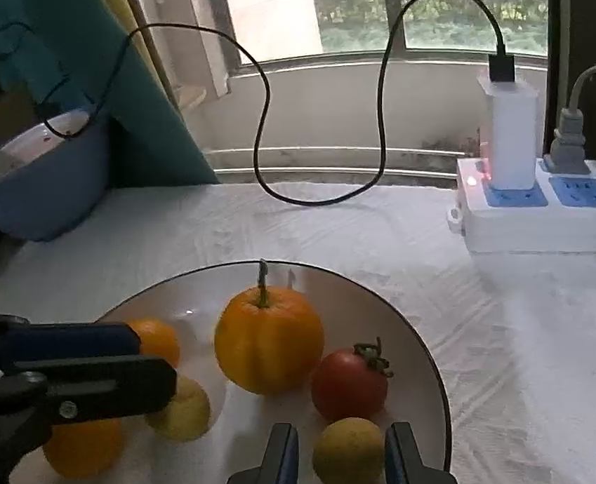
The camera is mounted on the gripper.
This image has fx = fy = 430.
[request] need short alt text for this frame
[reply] A robot gripper over a plate of fruit and a tomato on a white-covered table, with a power strip and window behind.
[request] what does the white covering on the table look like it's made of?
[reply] It looks like fabric, with visible creases and texture.
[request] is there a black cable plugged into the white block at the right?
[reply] Yes, a black cable goes into the top of it.
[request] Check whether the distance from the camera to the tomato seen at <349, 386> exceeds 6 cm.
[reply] Yes
